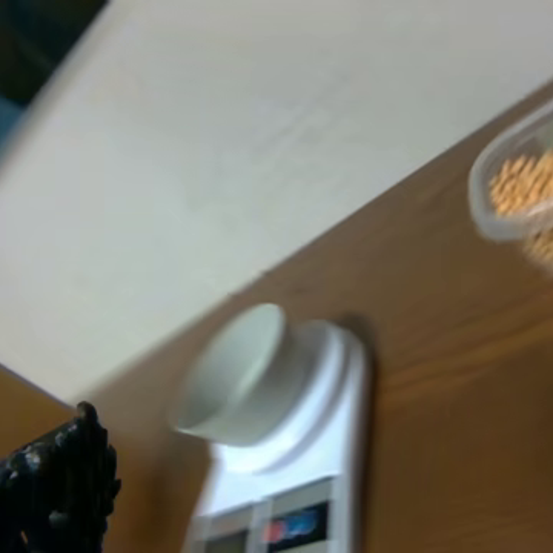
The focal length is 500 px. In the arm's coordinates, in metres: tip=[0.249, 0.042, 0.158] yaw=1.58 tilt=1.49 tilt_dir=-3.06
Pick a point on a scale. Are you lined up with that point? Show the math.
Scale: at (280, 498)
Spot straight below the gripper: below the picture
Offset right in the picture ~ -0.183 m
Offset up in the picture ~ 0.148 m
Picture right, in the arm's axes = (cos(yaw), sin(yaw)) = (cos(1.58), sin(1.58)) = (-0.009, 1.000)
Picture up, in the arm's axes = (-sin(yaw), cos(yaw)) = (-1.000, -0.009)
Move = offset right * picture right + offset up * picture up = -0.183 * (-0.009, 1.000) + 0.148 * (-1.000, -0.009) = (-0.146, -0.184) m
New position = tip + move = (0.249, 0.042) + (-0.146, -0.184) = (0.103, -0.142) m
Length of the move = sqrt((-0.146)**2 + (-0.184)**2) = 0.235 m
Lined up (within 0.02 m)? 0.235 >= 0.02, so no
